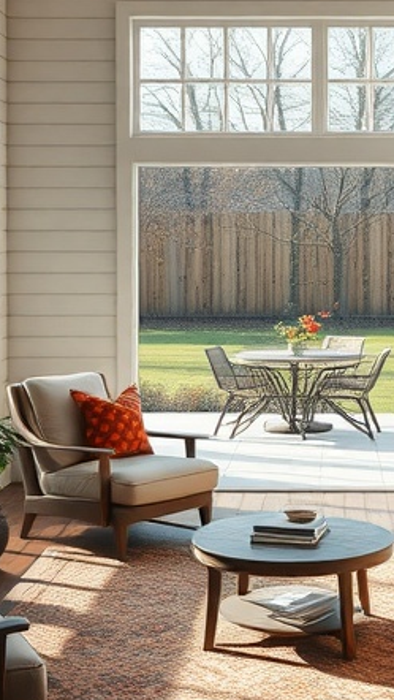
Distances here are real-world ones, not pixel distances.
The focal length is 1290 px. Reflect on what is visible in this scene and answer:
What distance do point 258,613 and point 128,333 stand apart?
335cm

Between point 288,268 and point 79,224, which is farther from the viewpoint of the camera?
point 288,268

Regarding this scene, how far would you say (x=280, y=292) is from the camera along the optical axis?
593 inches

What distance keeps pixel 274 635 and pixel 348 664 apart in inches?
18.1

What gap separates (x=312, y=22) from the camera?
7.84m

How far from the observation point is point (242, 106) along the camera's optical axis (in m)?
7.99

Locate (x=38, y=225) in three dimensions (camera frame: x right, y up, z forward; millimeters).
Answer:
(-974, 769, 8022)

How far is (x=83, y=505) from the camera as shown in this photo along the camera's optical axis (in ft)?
20.9

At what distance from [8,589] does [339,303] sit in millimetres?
9964

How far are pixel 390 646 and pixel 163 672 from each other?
863mm

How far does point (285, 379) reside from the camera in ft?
38.6

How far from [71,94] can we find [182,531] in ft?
9.33

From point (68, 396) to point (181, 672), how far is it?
251cm

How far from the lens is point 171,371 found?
14008mm

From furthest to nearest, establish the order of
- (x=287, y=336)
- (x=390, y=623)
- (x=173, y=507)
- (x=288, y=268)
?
(x=288, y=268), (x=287, y=336), (x=173, y=507), (x=390, y=623)

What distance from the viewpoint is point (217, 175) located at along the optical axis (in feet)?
52.9

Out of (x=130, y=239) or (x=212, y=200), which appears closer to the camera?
(x=130, y=239)

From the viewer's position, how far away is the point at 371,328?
50.7 feet

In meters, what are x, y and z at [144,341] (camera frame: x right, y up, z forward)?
(-0.63, 0.11, 15.69)

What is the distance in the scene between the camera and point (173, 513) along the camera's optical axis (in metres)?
6.74

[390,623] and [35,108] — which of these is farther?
[35,108]

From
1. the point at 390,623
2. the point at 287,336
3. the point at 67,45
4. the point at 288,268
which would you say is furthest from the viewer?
the point at 288,268

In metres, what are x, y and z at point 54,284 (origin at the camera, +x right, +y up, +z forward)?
(-0.88, 0.41, 8.04)
